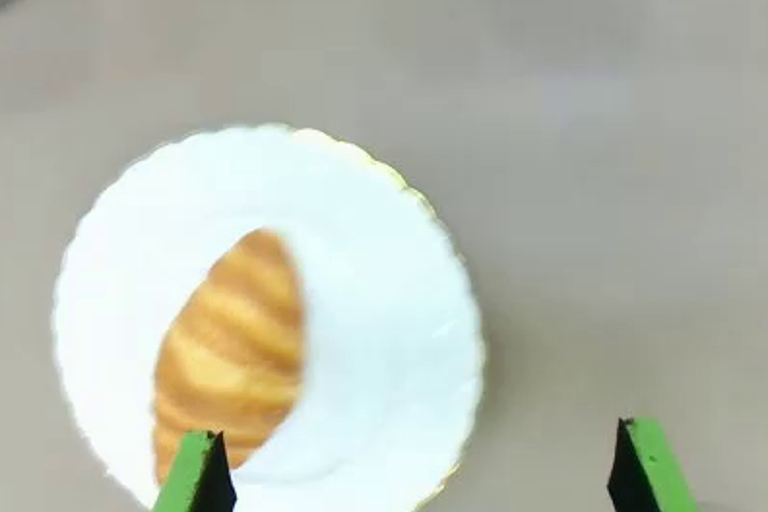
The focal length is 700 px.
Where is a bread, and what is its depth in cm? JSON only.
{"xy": [227, 373], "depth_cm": 30.5}
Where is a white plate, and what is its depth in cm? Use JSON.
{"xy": [375, 431], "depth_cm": 34.0}
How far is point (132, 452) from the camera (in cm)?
35.3
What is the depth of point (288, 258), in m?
0.33
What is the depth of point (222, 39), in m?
0.34
